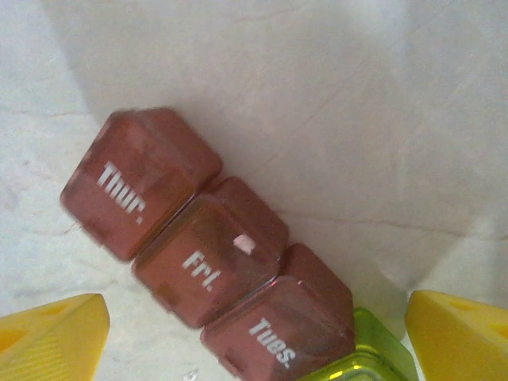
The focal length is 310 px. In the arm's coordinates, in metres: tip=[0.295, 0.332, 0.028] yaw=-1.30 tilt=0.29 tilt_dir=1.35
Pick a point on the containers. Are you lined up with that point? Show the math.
Containers: pixel (210, 271)
Going straight down, the gripper lands at: (255, 309)
Gap right in the image ≈ -0.010 m
Gap up in the image ≈ 0.016 m
Image right, in the arm's axes = (cos(yaw), sin(yaw)) = (cos(-1.30), sin(-1.30)) = (0.267, -0.964)
Image up, in the arm's axes = (-sin(yaw), cos(yaw)) = (0.964, 0.267)
Move = gap right · image right + gap up · image up = -0.010 · (0.267, -0.964) + 0.016 · (0.964, 0.267) = (0.013, 0.014) m
Target = tip + move = (0.295, 0.332) + (0.013, 0.014) = (0.308, 0.346) m
Length of the move = √(0.013² + 0.014²) = 0.019 m
Lined up (within 0.02 m)? 0.019 < 0.02, so yes
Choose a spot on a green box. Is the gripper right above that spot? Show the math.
Green box: pixel (381, 349)
Going straight down, the gripper lands at: (255, 309)
Gap right in the image ≈ 0.036 m
Gap up in the image ≈ -0.008 m
Image right, in the arm's axes = (cos(yaw), sin(yaw)) = (cos(-1.30), sin(-1.30)) = (0.267, -0.964)
Image up, in the arm's axes = (-sin(yaw), cos(yaw)) = (0.964, 0.267)
Move = gap right · image right + gap up · image up = 0.036 · (0.267, -0.964) + (-0.008) · (0.964, 0.267) = (0.002, -0.037) m
Target = tip + move = (0.295, 0.332) + (0.002, -0.037) = (0.297, 0.295) m
Length of the move = √(0.002² + (-0.037)²) = 0.037 m
Lined up (within 0.02 m)? 0.037 ≥ 0.02, so no
